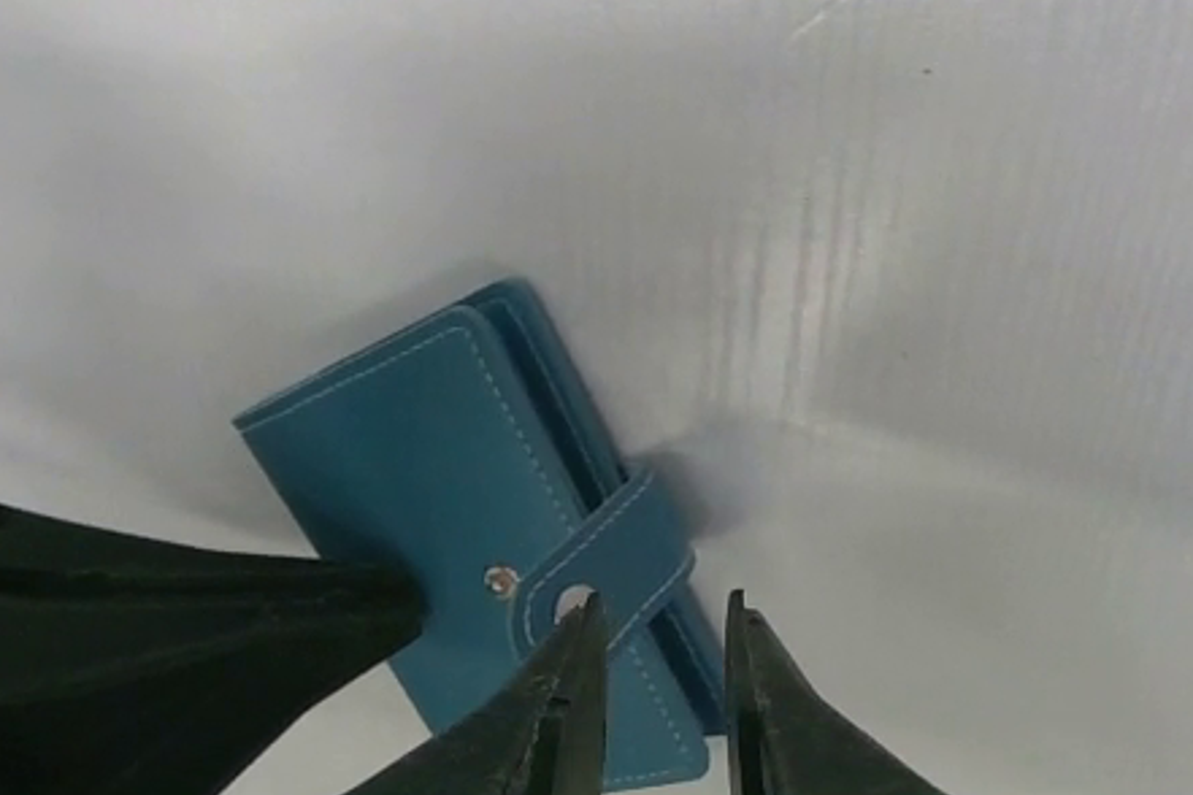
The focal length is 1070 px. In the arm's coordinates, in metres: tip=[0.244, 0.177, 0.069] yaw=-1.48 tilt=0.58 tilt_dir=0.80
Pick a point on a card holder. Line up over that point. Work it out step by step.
Card holder: at (450, 455)
Where the gripper would land: (797, 472)
Offset right in the picture ≈ -0.065 m
Offset up in the picture ≈ 0.000 m
Picture right, in the arm's axes = (cos(yaw), sin(yaw)) = (cos(-1.48), sin(-1.48)) = (0.091, -0.996)
Picture up, in the arm's axes = (-sin(yaw), cos(yaw)) = (0.996, 0.091)
Move = offset right × picture right + offset up × picture up = -0.065 × (0.091, -0.996) + 0.000 × (0.996, 0.091) = (-0.006, 0.065) m
Target = tip + move = (0.244, 0.177) + (-0.006, 0.065) = (0.238, 0.242) m
Length of the move = √((-0.006)² + 0.065²) = 0.065 m
Lined up before the move (within 0.02 m)? 0.065 ≥ 0.02, so no
